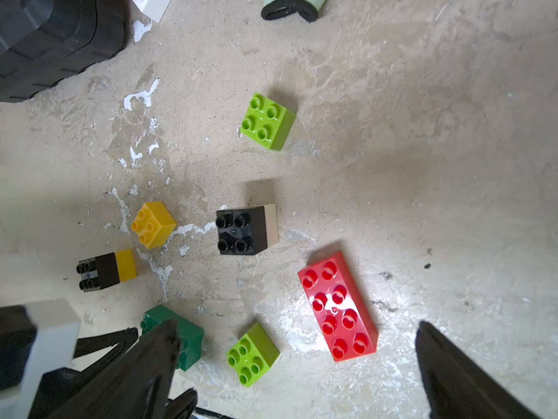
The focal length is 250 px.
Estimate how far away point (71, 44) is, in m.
0.245
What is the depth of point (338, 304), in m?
0.172
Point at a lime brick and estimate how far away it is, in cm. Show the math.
Location: (267, 123)
Edge pixels: (246, 112), (288, 133)
Size in the image = sqrt((288 - 246)^2 + (133 - 112)^2) = 47 px
Actual size: about 3.6 cm
Distance = focal length * actual size / size in the image = 250 * 3.6 / 47 = 19.1 cm
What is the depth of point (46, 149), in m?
0.361
